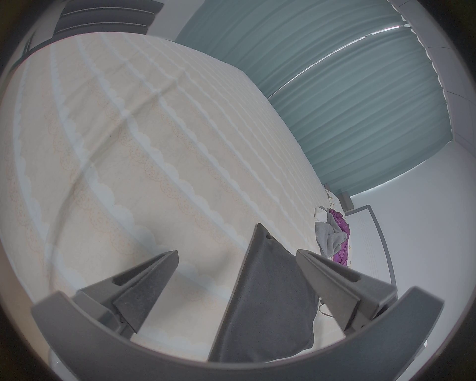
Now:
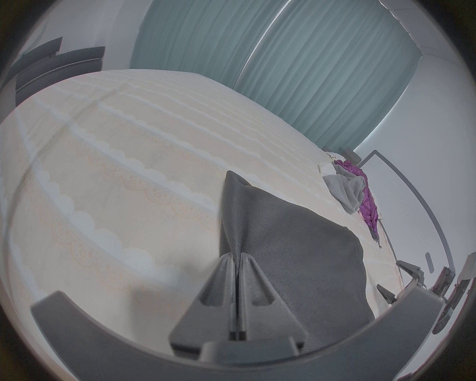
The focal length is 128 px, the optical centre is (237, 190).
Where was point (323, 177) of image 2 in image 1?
[315, 222]
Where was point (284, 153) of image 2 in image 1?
[295, 195]
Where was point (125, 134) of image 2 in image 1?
[191, 161]
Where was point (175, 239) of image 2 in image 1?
[227, 269]
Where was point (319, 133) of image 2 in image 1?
[327, 170]
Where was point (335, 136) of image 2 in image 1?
[340, 178]
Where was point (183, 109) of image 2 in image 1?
[233, 133]
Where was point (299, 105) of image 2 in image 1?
[320, 138]
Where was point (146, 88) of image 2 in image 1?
[203, 89]
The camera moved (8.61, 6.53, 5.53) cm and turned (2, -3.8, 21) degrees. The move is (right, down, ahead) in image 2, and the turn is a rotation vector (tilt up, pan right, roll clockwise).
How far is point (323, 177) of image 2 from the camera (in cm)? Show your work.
Same point in image 1: (315, 222)
Lens distortion: too large to triangulate
Depth ≈ 40.5 cm
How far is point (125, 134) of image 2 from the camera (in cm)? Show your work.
Same point in image 1: (191, 161)
Lens distortion: too large to triangulate
Depth ≈ 13.1 cm
